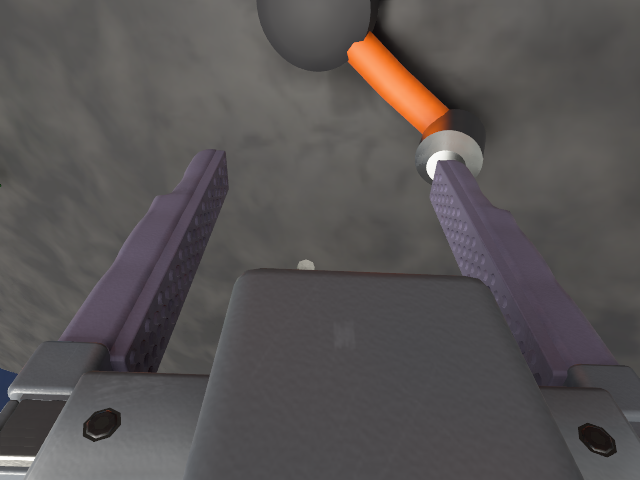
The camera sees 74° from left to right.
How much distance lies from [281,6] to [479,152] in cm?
10.4

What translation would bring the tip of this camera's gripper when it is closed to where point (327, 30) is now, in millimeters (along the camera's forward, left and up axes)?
(13, 1, 63)

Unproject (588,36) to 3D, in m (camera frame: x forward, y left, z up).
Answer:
(0.166, -0.105, 0.080)

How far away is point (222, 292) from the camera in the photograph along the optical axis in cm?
36.3

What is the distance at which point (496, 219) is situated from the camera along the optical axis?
0.412 feet

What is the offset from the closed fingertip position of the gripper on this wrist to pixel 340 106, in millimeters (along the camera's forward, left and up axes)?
(53, -6, 44)

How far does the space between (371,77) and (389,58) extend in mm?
11

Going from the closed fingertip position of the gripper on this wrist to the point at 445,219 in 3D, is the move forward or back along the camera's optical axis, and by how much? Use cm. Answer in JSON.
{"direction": "back", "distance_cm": 1.9}

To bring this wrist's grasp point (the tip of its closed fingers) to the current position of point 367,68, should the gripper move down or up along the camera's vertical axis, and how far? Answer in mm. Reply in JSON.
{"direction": "up", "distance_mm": 49}

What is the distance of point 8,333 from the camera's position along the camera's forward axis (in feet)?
2.04

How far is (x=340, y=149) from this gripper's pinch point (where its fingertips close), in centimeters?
7.4

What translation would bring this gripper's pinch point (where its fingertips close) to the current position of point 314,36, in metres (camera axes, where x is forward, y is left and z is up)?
(0.017, 0.007, 0.063)

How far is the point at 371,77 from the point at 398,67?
12 mm

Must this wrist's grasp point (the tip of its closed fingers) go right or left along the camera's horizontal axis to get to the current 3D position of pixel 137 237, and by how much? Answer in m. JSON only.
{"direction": "left", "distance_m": 0.052}

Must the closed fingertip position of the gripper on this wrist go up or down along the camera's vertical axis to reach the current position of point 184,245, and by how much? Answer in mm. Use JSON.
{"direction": "down", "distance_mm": 27}

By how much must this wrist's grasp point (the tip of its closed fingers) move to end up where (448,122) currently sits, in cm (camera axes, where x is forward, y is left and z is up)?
(1.2, -5.0, 2.4)

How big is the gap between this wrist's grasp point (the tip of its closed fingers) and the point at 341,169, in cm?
7.9

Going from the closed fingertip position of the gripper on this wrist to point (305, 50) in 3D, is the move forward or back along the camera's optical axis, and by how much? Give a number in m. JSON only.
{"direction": "forward", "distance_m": 0.022}

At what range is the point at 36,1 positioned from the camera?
0.24 metres

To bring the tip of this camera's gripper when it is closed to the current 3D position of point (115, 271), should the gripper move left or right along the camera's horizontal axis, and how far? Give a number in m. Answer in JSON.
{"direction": "left", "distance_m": 0.052}
